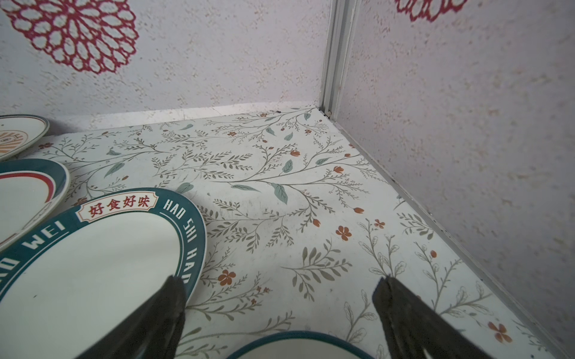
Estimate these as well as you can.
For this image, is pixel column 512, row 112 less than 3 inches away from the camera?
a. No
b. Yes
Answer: a. No
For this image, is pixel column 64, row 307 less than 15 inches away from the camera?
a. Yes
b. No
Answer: a. Yes
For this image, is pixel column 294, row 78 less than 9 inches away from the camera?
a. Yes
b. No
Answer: b. No
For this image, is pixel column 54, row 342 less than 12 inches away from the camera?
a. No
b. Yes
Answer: b. Yes
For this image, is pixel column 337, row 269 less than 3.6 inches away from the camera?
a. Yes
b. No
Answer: b. No
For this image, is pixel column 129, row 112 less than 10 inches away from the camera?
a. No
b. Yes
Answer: a. No
